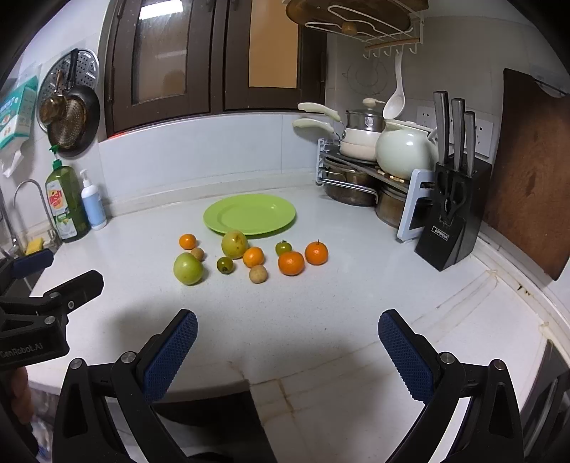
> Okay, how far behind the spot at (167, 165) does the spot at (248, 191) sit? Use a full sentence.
The distance from the camera to the spot at (248, 191) minus the distance to the spot at (167, 165) comes out to 12.8 cm.
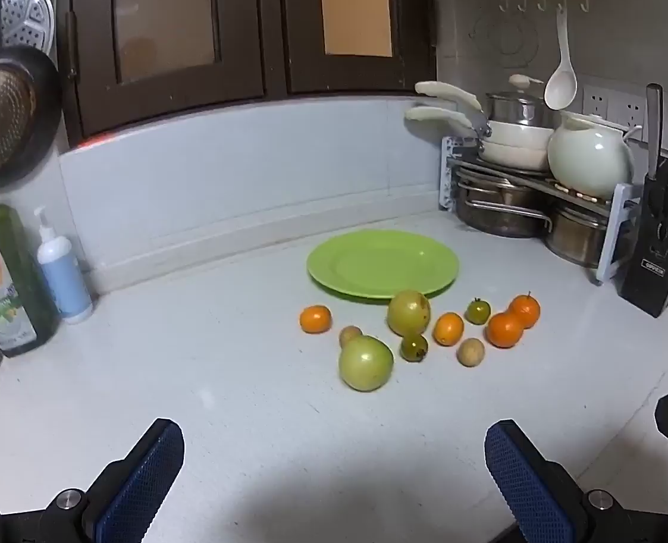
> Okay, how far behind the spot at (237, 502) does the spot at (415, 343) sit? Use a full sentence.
The distance from the camera to the spot at (415, 343) minus the distance to the spot at (237, 502) comes out to 12.6 cm.
